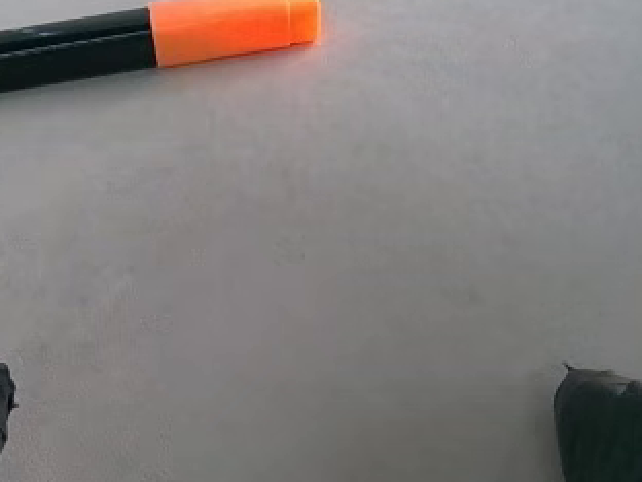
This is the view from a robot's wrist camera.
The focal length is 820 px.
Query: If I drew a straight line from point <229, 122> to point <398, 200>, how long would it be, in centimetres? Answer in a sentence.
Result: From point <229, 122> to point <398, 200> it is 3.6 centimetres.
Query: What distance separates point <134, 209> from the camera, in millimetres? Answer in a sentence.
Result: From where the picture was taken, point <134, 209> is about 136 millimetres away.
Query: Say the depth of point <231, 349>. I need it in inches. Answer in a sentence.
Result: The distance from the camera to point <231, 349> is 4.5 inches.
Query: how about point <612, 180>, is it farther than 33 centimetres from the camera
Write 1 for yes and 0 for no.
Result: 0
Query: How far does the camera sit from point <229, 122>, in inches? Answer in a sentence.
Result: The distance between the lens and point <229, 122> is 6.0 inches.
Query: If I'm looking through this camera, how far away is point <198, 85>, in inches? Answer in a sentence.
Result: The estimated depth of point <198, 85> from the camera is 6.2 inches.
